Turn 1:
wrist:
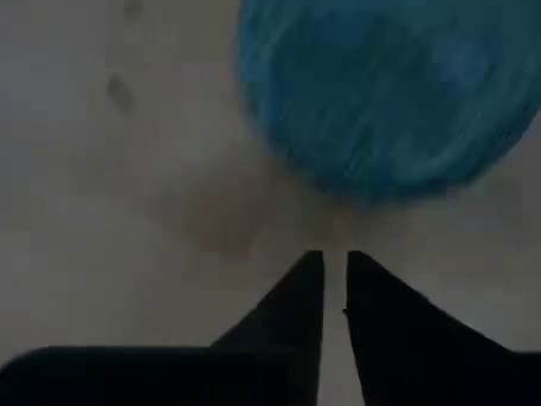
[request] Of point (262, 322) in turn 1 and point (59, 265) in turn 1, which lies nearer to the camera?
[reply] Point (262, 322) in turn 1 is closest.
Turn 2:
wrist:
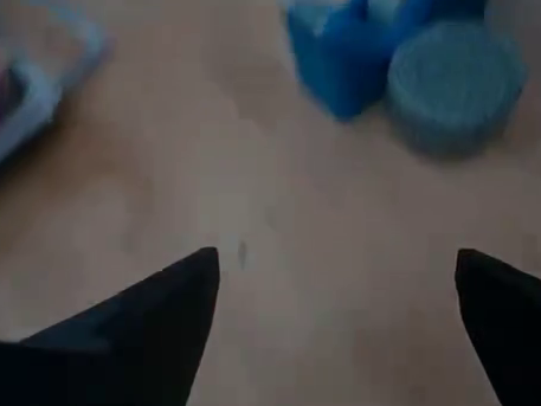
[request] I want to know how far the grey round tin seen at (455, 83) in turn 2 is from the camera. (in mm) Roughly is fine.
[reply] Close to 179 millimeters.
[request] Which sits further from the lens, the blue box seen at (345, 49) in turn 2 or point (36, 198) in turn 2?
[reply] Point (36, 198) in turn 2 lies farther out.
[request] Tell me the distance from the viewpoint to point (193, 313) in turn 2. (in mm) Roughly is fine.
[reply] The camera is 88 millimeters from point (193, 313) in turn 2.
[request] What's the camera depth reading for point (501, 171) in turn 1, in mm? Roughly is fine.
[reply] Close to 110 millimeters.
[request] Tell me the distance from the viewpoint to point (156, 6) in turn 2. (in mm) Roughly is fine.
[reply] I'd estimate 314 millimeters.
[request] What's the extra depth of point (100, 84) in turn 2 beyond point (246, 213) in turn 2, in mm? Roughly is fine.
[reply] About 72 millimeters.
